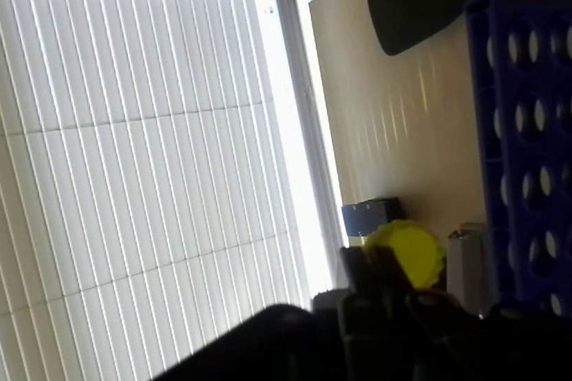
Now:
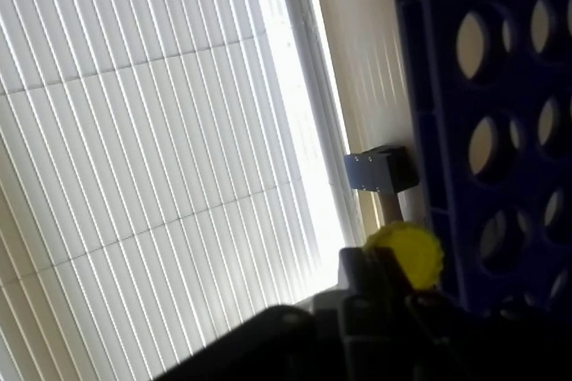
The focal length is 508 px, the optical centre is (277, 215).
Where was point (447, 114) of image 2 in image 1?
[503, 88]
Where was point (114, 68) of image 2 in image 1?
[141, 117]
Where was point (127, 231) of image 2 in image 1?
[136, 267]
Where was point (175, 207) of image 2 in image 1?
[183, 248]
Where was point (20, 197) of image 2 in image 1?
[42, 227]
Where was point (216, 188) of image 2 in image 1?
[221, 233]
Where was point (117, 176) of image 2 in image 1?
[133, 214]
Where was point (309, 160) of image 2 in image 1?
[304, 214]
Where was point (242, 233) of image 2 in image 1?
[242, 277]
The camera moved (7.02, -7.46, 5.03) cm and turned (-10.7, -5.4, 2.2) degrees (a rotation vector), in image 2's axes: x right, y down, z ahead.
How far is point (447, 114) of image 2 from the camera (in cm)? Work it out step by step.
In image 1: (503, 88)
Lens distortion: small
Without the rotation = (503, 88) rotated by (10.7, 5.4, -2.2) degrees = (575, -40)
Shift in y = -40 - 114 = -154 px
Pixels from centre = -40 - 215 = -255 px
Depth = (focal length * move down - pixels from centre * move ahead) / shift = (508 * (-7.46) - (-255) * 5.03) / (-154) = (-3789.68 - (-1282.65)) / (-154) = -2507.03 / (-154) = 16.3 cm
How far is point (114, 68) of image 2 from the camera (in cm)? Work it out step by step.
In image 1: (141, 117)
Lens distortion: small
Without the rotation = (141, 117) rotated by (10.7, 5.4, -2.2) degrees = (180, 22)
Shift in x = 180 - 114 = 66 px
Pixels from centre = 180 - 277 = -97 px
Depth = (focal length * move right - pixels from centre * move ahead) / shift = (508 * 7.02 - (-97) * 5.03) / 66 = (3566.16 - (-487.91)) / 66 = 4054.07 / 66 = 61.4 cm
